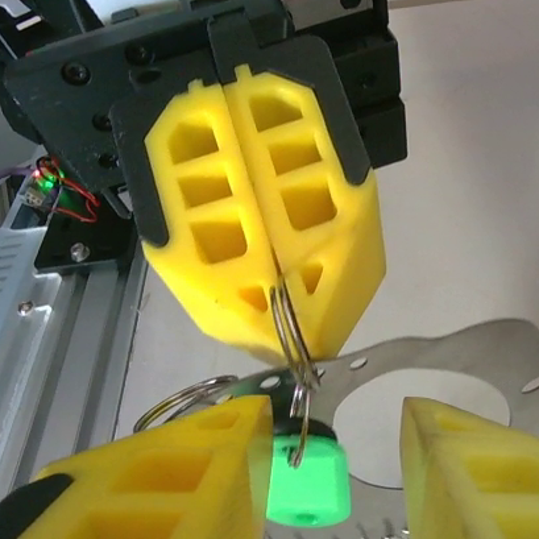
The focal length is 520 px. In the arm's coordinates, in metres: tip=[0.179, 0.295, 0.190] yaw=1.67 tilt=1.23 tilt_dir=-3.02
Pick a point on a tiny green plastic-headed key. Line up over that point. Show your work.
Tiny green plastic-headed key: pixel (311, 493)
Going straight down, the gripper lands at: (344, 458)
Error right in the picture ≈ -0.007 m
Error up in the picture ≈ -0.004 m
Picture right, in the arm's axes = (cos(yaw), sin(yaw)) = (cos(1.67), sin(1.67)) = (-0.099, 0.995)
Picture up, in the arm's axes = (-sin(yaw), cos(yaw)) = (-0.995, -0.099)
Move = error right · picture right + error up · picture up = -0.007 · (-0.099, 0.995) + (-0.004) · (-0.995, -0.099) = (0.005, -0.007) m
Goal = tip + move = (0.179, 0.295) + (0.005, -0.007) = (0.184, 0.288) m
Length of the move = √(0.005² + (-0.007)²) = 0.009 m
Lined up before moving (within 0.02 m)? 0.009 < 0.02, so yes
